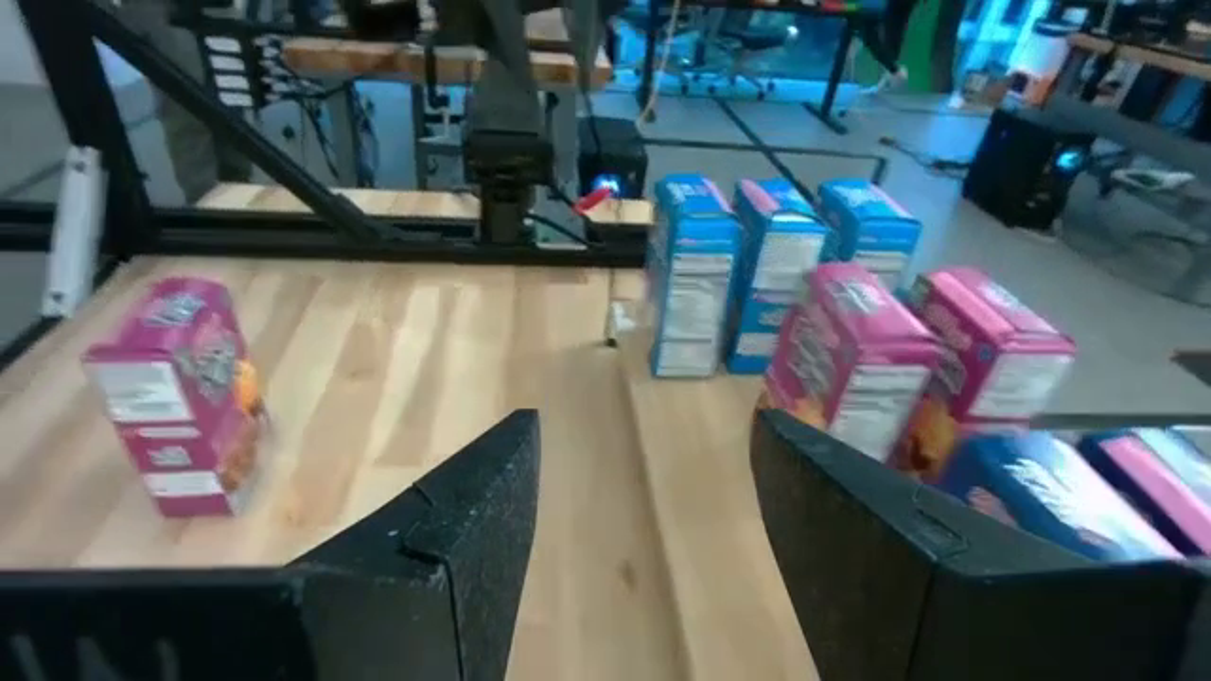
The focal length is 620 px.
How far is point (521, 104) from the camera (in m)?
0.560
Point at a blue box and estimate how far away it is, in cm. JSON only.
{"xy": [1018, 475], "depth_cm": 21.0}
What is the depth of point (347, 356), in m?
0.503
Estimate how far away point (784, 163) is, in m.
3.427
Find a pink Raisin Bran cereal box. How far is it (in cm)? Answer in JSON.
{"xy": [161, 369], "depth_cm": 30.4}
